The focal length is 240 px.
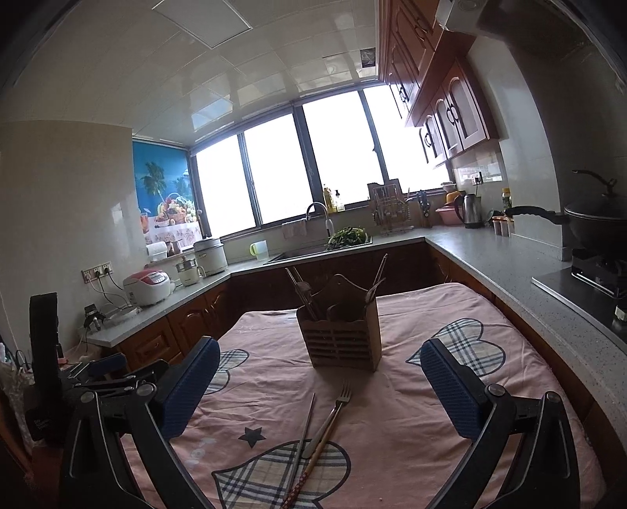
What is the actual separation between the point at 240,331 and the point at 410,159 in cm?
205.6

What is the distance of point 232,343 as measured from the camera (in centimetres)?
67.1

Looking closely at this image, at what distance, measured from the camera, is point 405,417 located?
29.2 cm

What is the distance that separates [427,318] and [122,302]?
1.727 metres

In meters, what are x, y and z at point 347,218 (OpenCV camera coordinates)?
(0.248, -0.427, 2.023)

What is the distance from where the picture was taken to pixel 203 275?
1715mm

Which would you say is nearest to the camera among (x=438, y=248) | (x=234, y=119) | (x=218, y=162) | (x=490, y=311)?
(x=490, y=311)

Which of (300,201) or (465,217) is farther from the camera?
(300,201)

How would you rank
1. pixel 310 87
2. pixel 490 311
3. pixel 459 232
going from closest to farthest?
pixel 490 311 → pixel 459 232 → pixel 310 87

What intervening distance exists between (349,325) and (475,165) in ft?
5.548

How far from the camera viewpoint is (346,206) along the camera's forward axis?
2166 millimetres

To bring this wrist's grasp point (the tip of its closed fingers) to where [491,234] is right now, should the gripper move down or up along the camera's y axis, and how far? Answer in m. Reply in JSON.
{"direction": "up", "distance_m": 0.218}

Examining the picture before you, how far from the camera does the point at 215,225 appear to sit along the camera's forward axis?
2549 mm

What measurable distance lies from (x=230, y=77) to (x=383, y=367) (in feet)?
6.554

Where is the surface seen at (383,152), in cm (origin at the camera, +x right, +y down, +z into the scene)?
(60.0, -109.0, 201.4)

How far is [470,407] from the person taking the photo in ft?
0.198

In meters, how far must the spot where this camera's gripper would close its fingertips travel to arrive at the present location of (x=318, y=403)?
0.318

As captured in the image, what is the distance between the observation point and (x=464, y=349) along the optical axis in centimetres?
39.2

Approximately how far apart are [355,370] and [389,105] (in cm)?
236.0

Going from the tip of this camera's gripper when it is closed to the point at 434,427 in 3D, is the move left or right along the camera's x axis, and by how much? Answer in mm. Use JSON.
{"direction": "right", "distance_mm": 159}

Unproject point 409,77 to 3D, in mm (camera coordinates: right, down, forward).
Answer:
(565, -1191, 1067)

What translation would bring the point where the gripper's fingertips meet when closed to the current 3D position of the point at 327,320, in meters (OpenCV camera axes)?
(0.017, 0.066, 0.344)

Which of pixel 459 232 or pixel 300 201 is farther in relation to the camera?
pixel 300 201

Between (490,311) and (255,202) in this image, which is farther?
(255,202)

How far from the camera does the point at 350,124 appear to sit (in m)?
2.009

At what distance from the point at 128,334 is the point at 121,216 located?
3.443ft

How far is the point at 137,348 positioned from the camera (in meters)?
0.874
